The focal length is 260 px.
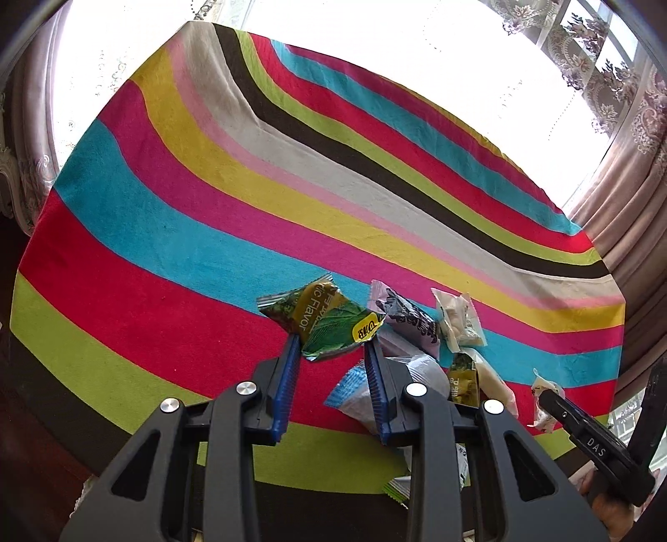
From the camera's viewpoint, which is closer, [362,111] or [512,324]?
[512,324]

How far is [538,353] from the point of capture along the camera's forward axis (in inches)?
11.34

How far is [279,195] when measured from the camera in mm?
259

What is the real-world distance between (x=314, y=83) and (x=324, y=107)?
6.6cm

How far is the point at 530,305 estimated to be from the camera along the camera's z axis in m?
0.36

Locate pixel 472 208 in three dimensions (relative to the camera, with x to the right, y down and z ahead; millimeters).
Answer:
(262, -131, 428)

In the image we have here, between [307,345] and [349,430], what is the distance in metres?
0.09

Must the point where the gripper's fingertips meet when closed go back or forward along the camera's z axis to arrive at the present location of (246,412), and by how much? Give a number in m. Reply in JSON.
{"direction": "back", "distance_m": 0.064}

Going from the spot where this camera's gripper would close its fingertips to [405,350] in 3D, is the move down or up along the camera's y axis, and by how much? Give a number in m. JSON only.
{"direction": "down", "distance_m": 0.022}

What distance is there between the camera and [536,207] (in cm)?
47.0

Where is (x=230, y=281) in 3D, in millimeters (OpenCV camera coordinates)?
(-80, 3, 186)

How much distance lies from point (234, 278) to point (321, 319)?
0.366 ft

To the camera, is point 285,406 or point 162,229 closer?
point 285,406

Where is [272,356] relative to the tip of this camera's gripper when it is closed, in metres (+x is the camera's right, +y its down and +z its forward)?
(-0.042, 0.018, 0.033)

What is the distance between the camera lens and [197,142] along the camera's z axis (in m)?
0.21

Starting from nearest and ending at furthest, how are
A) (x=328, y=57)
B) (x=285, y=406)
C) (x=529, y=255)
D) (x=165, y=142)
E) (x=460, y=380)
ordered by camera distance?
(x=285, y=406), (x=460, y=380), (x=165, y=142), (x=328, y=57), (x=529, y=255)

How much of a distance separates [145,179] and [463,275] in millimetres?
386

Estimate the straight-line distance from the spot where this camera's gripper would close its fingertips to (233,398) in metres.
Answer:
0.07

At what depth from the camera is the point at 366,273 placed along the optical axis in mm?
248

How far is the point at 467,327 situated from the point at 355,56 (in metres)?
0.55

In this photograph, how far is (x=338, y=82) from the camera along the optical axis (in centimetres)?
36.7

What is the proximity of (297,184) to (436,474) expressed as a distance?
0.29 meters

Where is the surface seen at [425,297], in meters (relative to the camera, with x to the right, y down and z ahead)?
(0.096, 0.021, 0.261)

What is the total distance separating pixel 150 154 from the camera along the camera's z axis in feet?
0.56

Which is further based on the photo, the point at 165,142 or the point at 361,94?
the point at 361,94

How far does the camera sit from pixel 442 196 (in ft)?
1.32

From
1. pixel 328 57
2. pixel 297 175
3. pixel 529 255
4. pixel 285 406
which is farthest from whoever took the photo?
pixel 529 255
